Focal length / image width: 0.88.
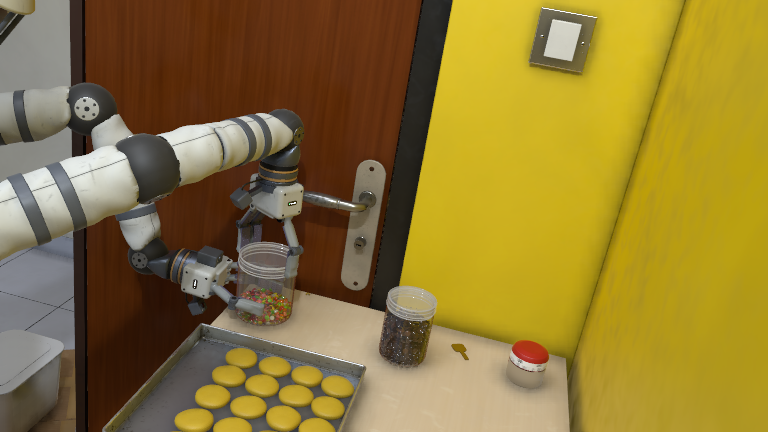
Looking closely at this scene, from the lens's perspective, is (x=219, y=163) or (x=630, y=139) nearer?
(x=219, y=163)

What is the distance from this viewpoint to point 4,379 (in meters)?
1.752

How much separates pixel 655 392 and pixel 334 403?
1.504 feet

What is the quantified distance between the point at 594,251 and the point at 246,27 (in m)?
0.715

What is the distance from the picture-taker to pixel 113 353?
4.932ft

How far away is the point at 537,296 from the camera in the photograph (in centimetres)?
120.2

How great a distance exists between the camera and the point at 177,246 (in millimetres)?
1371

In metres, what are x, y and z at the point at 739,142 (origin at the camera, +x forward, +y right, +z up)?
(0.630, 0.330, 0.068)

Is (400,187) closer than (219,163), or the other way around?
(219,163)

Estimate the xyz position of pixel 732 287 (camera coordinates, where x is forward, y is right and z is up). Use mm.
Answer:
(565, 291, -60)

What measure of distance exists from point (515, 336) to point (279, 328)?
42.7 centimetres

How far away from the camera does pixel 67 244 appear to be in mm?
2750

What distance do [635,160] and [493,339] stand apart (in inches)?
16.10

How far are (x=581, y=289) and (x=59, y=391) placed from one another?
161.6cm

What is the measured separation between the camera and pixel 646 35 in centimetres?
102.1

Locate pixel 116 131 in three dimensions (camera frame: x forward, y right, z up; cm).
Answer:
(114.1, -45.0, 14.2)

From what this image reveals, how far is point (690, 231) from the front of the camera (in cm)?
71.6

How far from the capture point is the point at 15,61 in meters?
2.527

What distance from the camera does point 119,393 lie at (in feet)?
5.051

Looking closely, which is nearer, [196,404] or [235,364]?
[196,404]

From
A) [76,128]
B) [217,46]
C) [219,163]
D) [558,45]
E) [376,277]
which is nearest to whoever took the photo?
[219,163]

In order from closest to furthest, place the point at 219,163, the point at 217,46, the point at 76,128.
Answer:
the point at 219,163, the point at 76,128, the point at 217,46

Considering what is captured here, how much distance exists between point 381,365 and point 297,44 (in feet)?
1.857
